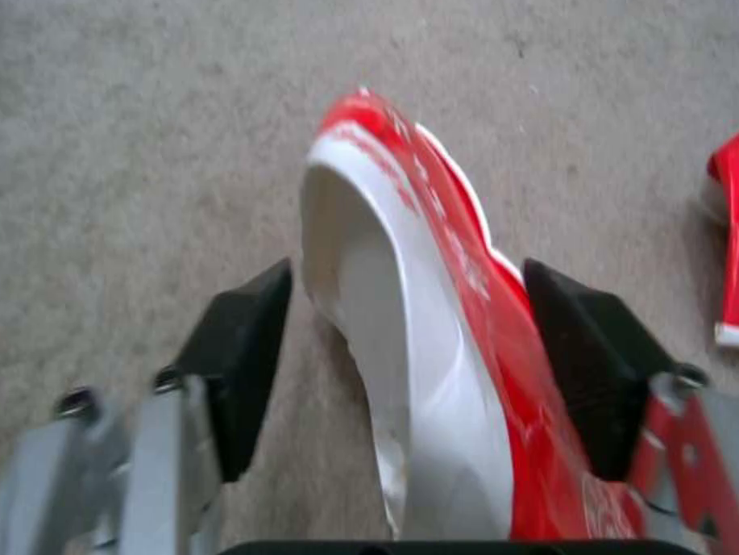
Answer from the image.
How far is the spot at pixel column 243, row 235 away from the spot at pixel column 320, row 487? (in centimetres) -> 8.6 centimeters
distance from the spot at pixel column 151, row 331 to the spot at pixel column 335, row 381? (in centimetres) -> 7.2 centimeters
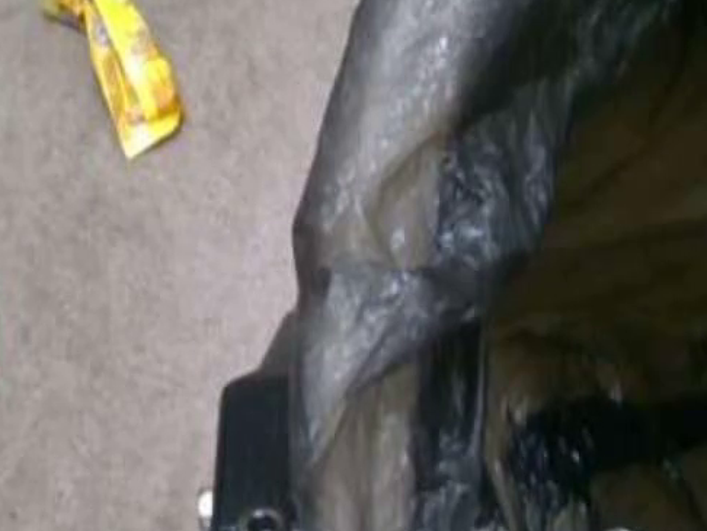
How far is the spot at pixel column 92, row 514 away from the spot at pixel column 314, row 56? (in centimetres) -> 42.3 centimeters
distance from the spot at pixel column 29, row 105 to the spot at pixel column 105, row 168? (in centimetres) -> 9.0 centimeters
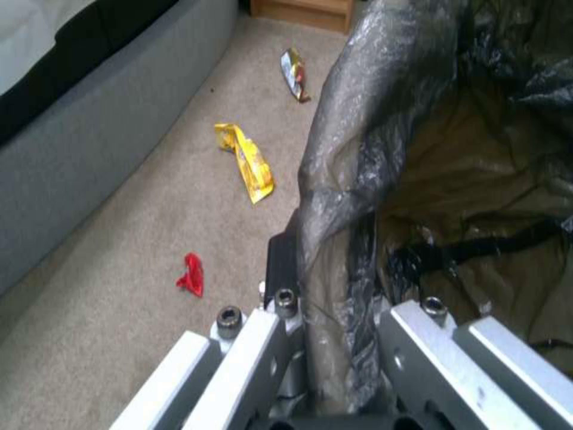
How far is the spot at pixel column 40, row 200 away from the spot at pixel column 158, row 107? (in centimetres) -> 29.8 centimeters
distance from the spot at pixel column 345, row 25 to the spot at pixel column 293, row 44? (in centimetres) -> 23.2 centimeters
